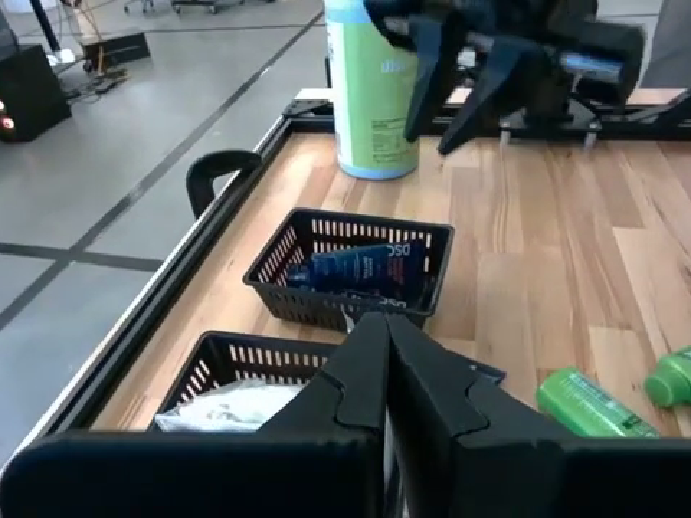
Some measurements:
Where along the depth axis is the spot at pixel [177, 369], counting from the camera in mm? About 378mm
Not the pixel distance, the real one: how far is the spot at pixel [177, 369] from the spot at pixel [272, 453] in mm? About 375mm
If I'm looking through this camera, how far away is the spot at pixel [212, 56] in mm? About 4214mm
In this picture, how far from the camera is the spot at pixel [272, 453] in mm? About 35mm
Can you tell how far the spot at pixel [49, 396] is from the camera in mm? About 1436mm
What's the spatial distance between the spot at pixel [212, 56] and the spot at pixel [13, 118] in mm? About 1800mm
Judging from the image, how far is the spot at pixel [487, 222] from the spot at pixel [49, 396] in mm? About 1505mm
